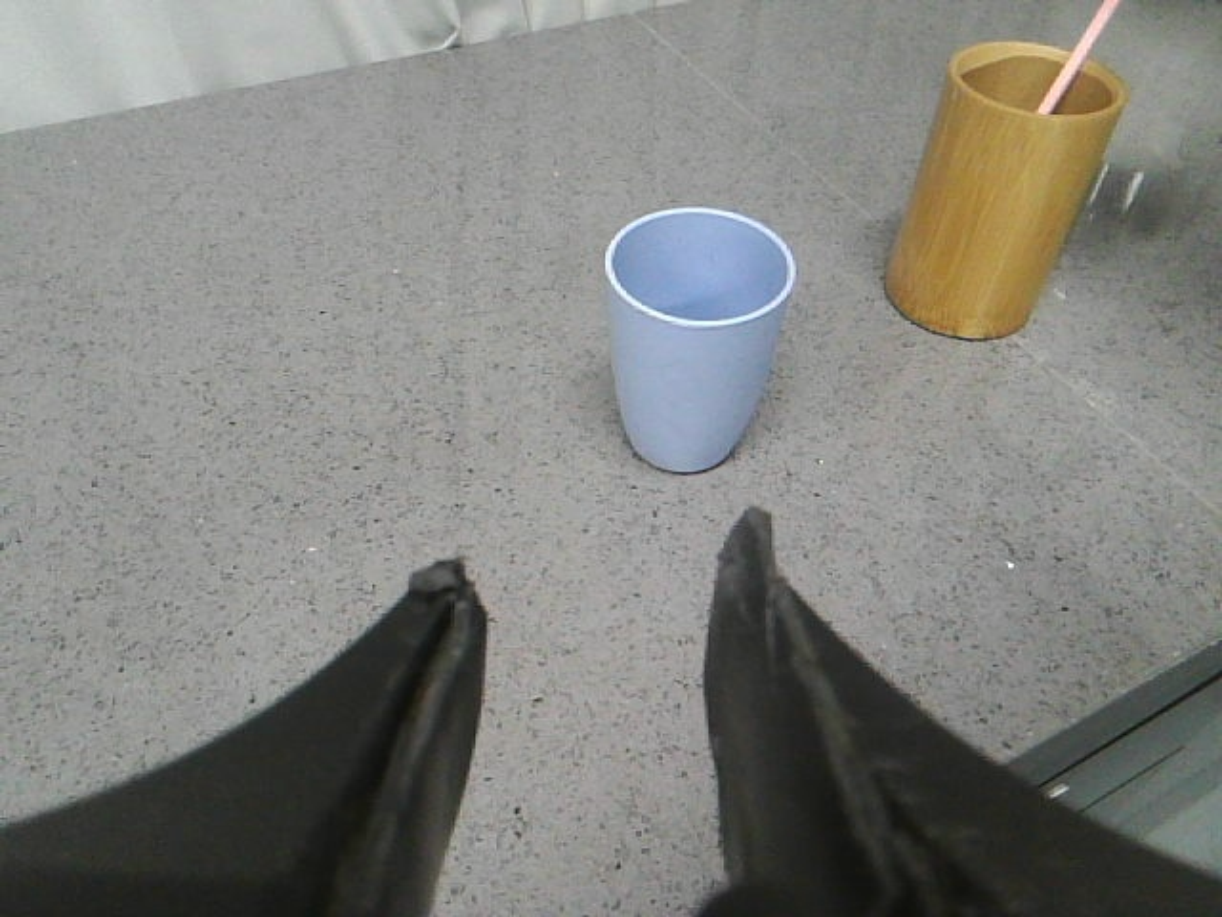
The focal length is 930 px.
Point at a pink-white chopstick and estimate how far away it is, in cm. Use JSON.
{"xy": [1075, 62], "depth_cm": 46.1}
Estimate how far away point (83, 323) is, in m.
0.51
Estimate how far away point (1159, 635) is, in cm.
38.8
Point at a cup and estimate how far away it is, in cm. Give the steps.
Pixel: (1007, 172)
Edges: (922, 162), (1074, 219)
Span in the image = √((1074 − 922)² + (219 − 162)²) = 162 px
True span ≈ 7.8 cm
Distance from the camera = focal length × true span / span in the image = 930 × 7.8 / 162 = 44.8 cm
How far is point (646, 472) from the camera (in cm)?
44.3
